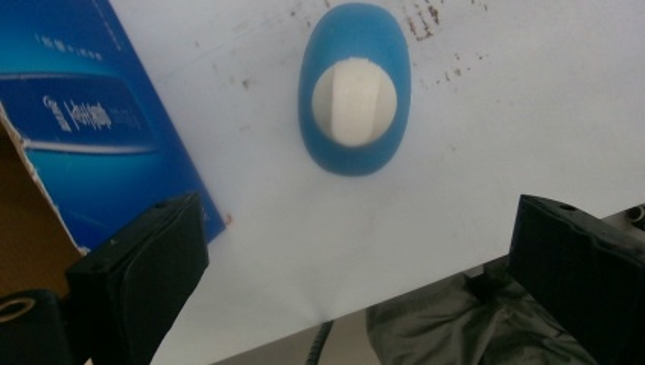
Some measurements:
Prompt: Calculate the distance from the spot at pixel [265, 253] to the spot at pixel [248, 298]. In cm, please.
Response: ~5.7 cm

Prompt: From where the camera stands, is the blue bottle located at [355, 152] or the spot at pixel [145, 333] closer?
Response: the spot at pixel [145, 333]

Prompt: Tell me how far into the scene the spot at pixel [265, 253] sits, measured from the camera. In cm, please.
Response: ~34.4 cm

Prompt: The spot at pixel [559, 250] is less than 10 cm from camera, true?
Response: yes

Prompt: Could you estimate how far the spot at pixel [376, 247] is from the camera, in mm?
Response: ~335 mm

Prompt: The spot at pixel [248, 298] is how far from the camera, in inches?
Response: ~14.0 in

